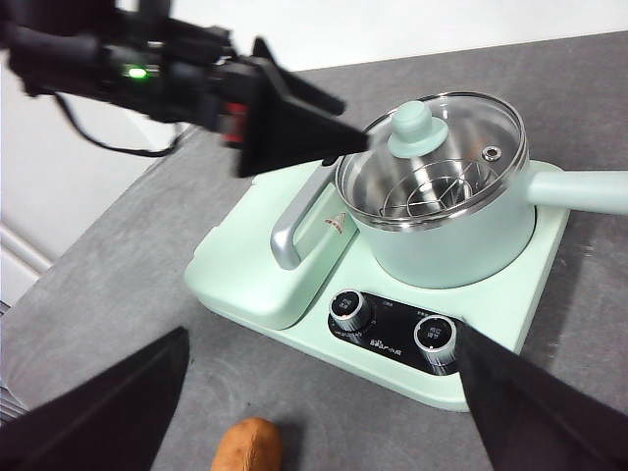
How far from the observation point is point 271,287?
42.4cm

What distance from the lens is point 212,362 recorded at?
1.688 ft

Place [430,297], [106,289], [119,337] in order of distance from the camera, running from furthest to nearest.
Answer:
1. [106,289]
2. [119,337]
3. [430,297]

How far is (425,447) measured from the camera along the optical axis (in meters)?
0.36

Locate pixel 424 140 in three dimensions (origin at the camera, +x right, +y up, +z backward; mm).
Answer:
(81, 74, -353)

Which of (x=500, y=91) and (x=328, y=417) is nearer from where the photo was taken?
(x=328, y=417)

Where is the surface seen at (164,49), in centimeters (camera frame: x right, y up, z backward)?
(-9.2, 10.8, -26.0)

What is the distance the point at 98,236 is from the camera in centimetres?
84.8

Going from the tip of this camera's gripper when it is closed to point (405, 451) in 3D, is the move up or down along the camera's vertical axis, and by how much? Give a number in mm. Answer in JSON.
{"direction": "down", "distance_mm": 148}

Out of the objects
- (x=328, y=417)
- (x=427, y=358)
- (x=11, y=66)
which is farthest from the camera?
(x=328, y=417)

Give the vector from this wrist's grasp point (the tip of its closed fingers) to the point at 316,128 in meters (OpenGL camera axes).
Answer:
(-0.005, 0.096, -0.153)

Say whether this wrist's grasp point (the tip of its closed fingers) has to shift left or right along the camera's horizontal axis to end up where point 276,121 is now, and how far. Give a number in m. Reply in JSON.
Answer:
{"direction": "left", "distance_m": 0.029}

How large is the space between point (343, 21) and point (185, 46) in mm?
642

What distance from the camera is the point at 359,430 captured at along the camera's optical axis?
15.35 inches

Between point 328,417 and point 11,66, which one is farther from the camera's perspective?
point 328,417

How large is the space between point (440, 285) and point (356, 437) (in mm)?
151

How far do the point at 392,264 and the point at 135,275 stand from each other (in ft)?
1.57

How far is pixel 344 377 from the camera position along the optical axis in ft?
1.41

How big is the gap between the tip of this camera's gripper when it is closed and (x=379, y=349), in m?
0.26

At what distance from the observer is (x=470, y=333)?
0.11 metres

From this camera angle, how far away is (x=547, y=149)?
517mm

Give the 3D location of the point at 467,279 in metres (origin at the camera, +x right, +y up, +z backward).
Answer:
(0.122, -0.038, -0.372)

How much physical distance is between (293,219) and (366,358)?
14.5cm

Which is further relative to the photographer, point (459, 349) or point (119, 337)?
point (119, 337)

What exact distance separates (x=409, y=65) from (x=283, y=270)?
529 millimetres

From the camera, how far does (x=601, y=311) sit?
0.37m

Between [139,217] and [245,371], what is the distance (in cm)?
46.8
